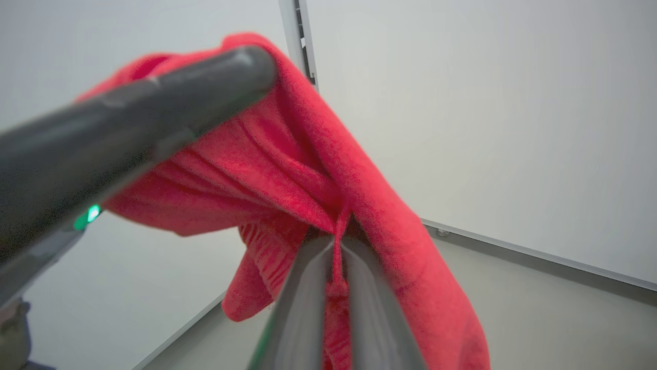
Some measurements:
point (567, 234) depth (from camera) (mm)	537
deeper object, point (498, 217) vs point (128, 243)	point (498, 217)
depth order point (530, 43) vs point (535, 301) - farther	point (535, 301)
